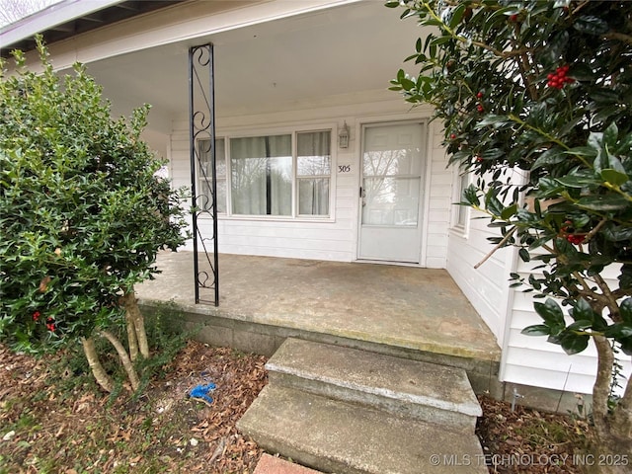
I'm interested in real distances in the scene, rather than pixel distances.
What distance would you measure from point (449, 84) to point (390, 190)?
266cm

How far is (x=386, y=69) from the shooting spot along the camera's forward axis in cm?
292

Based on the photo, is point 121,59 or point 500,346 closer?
point 500,346

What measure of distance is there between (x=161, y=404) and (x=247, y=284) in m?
1.27

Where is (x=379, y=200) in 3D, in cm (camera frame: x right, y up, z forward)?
(91, 52, 368)

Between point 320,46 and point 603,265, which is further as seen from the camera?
point 320,46

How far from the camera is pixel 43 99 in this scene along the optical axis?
1.38 meters

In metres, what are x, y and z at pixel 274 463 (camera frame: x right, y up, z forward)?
(-0.20, -1.08, 1.23)

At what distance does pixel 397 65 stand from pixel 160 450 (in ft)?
12.5

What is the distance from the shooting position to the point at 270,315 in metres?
2.02

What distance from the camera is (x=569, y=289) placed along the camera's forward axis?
86cm

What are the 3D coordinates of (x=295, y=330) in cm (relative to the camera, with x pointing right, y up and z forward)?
(-15, -70, 192)

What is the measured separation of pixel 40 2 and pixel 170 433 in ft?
21.9

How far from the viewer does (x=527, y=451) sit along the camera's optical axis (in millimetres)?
1314

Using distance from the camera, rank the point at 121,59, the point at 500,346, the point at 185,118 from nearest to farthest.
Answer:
the point at 500,346
the point at 121,59
the point at 185,118

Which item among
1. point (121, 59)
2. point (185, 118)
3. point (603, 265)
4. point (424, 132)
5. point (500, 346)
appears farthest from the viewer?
point (185, 118)

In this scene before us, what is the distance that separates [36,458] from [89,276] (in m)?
1.06

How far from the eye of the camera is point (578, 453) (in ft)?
3.77

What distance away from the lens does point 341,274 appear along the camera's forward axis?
10.5 ft

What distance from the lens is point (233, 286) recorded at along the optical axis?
8.89 ft

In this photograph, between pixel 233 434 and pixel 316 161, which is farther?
pixel 316 161

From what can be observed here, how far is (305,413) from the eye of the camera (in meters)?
1.41

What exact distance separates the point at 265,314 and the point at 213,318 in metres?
0.47
